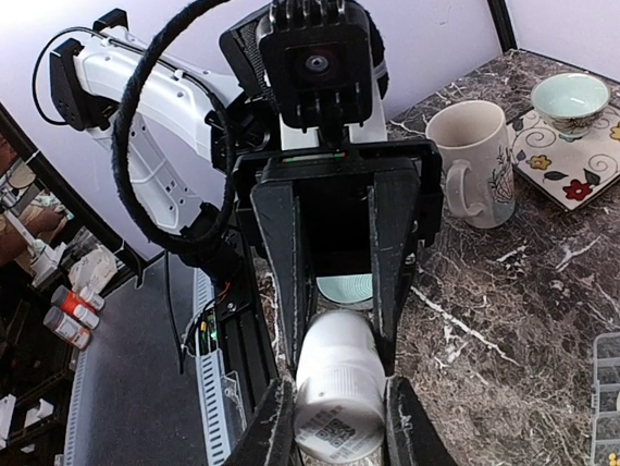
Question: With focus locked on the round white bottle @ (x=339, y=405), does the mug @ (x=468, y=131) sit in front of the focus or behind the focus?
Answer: behind the focus

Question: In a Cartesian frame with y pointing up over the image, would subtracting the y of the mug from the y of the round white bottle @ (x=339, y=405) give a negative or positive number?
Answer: negative

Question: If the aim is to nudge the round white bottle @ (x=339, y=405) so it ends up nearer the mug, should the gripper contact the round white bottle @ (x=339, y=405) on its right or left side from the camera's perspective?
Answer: left

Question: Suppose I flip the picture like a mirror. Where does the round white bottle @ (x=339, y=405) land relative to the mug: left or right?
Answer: right

